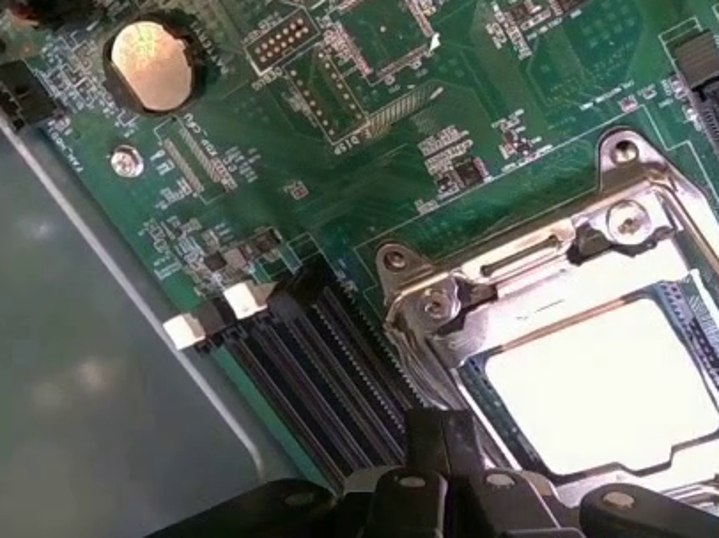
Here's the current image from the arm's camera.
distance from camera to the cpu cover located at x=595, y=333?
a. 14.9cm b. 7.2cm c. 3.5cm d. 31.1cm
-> a. 14.9cm
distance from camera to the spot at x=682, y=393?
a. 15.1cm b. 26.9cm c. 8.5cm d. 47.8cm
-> a. 15.1cm
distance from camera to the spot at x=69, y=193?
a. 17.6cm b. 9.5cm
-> a. 17.6cm
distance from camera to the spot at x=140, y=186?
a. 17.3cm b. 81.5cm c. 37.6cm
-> a. 17.3cm
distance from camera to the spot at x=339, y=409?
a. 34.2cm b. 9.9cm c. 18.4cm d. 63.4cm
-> c. 18.4cm
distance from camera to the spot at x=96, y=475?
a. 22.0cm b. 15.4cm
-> b. 15.4cm
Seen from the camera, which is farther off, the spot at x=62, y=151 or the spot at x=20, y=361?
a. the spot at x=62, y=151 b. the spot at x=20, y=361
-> a. the spot at x=62, y=151
